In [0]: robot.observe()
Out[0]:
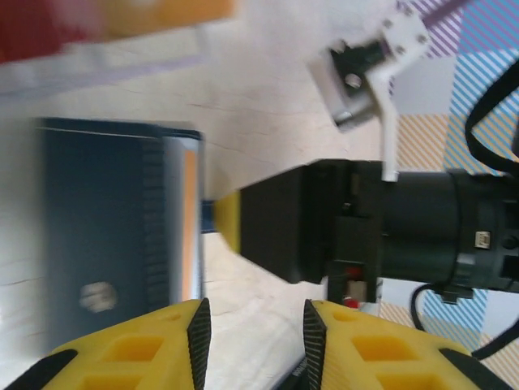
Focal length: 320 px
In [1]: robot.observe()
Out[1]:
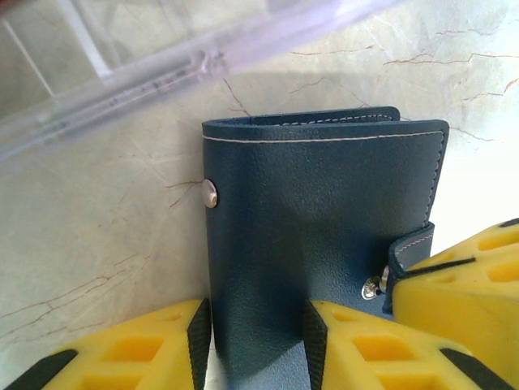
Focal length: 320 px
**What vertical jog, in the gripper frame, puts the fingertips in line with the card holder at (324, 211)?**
3.3 cm up

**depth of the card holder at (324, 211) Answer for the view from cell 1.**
about 8.1 cm

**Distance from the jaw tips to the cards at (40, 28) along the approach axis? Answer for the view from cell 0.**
about 1.3 cm

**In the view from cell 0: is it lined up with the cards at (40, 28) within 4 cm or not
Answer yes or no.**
no

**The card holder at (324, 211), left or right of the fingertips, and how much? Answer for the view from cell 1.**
1.7 cm to the right

